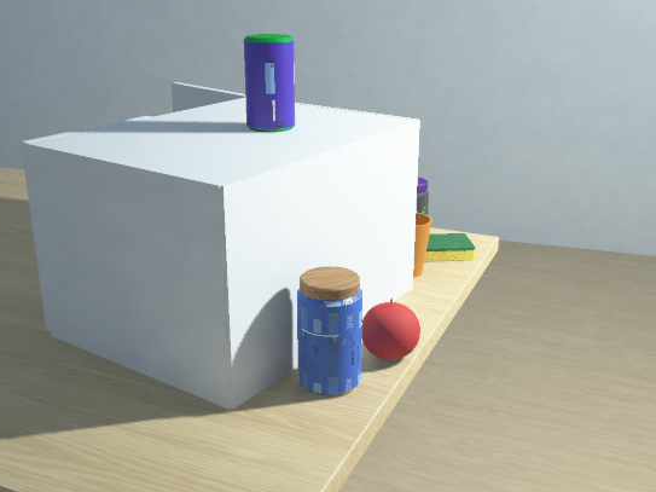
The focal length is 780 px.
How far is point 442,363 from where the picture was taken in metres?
2.690

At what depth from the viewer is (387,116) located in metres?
1.148

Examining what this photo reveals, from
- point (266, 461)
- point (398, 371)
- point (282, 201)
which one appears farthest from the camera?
point (398, 371)

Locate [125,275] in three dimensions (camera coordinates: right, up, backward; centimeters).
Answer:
(-24.1, -3.4, -93.5)

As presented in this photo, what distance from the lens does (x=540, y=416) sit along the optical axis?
7.805 ft

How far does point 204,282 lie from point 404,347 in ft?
0.891

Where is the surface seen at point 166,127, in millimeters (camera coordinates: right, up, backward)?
(-220, 161, -1068)

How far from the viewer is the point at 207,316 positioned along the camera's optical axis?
2.859 feet

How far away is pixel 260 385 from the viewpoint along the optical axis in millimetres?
930

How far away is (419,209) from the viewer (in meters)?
1.382

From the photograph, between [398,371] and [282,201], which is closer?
[282,201]

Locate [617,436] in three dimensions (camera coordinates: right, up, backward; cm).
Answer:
(85.2, -56.1, -227.6)

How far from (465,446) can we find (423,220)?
116.9 cm

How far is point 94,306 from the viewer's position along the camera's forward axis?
98.9 centimetres

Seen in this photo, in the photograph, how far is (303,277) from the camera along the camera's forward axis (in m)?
0.904

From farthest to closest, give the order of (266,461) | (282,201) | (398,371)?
(398,371) → (282,201) → (266,461)

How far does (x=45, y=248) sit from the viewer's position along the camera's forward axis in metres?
1.015

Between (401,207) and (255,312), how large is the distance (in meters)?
0.333

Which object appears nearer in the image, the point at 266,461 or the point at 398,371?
the point at 266,461

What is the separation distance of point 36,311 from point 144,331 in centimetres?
28.0

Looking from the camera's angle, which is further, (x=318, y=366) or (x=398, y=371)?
(x=398, y=371)

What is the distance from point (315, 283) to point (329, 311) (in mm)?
36

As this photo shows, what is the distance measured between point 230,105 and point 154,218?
396 mm
